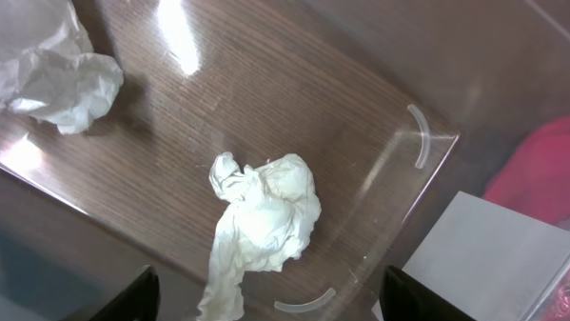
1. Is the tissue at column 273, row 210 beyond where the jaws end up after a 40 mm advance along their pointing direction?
yes
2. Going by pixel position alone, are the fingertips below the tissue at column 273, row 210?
yes
